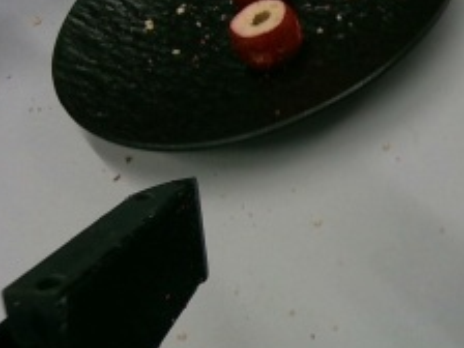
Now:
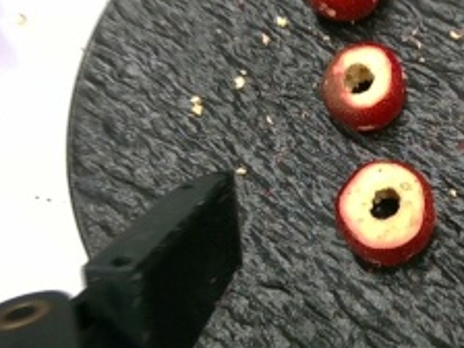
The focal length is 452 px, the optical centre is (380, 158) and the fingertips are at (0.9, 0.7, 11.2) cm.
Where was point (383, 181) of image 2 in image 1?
[260, 8]
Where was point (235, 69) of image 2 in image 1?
[177, 4]
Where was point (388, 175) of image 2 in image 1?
[263, 4]
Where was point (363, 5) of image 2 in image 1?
out of view
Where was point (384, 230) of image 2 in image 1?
[258, 29]
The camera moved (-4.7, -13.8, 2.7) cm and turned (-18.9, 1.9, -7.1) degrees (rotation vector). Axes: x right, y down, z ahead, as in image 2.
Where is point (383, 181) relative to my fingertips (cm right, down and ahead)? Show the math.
Match in image 1: (260, 8)
Lens distortion: small
Without the rotation = (260, 8) rotated by (18.9, -1.9, 7.1) degrees = (252, -208)
Shift in y = -208 - 181 = -389 px
Pixels from centre = -208 - 158 = -366 px
Depth = (focal length * move down - pixels from centre * move ahead) / shift = (452 * (-13.8) - (-366) * 2.7) / (-389) = (-6237.6 - (-988.2)) / (-389) = -5249.4 / (-389) = 13.5 cm
Right of the camera = (x - centre x) * depth / focal length = (383 - 380) * 13.5 / 452 = 0.1 cm
Down from the camera = (y - centre y) * depth / focal length = (181 - 158) * 13.5 / 452 = 0.7 cm
Offset = (right, down, depth) - fingertips = (0.1, 0.7, 13.5) - (0.9, 0.7, 11.2) = (-0.8, 0.0, 2.3) cm
Between the fingers? no
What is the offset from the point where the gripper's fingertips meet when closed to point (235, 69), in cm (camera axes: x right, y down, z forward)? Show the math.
Match in image 1: (177, 4)
Lens distortion: small
Without the rotation = (177, 4) rotated by (18.9, -1.9, 7.1) degrees = (149, -230)
Shift in y = -230 - 69 = -299 px
Pixels from centre = -230 - 158 = -388 px
Depth = (focal length * move down - pixels from centre * move ahead) / shift = (452 * (-13.8) - (-388) * 2.7) / (-299) = (-6237.6 - (-1047.6)) / (-299) = -5190 / (-299) = 17.4 cm
Right of the camera = (x - centre x) * depth / focal length = (235 - 380) * 17.4 / 452 = -5.6 cm
Down from the camera = (y - centre y) * depth / focal length = (69 - 158) * 17.4 / 452 = -3.4 cm
Offset = (right, down, depth) - fingertips = (-5.6, -3.4, 17.4) - (0.9, 0.7, 11.2) = (-6.5, -4.1, 6.2) cm
Between the fingers? no
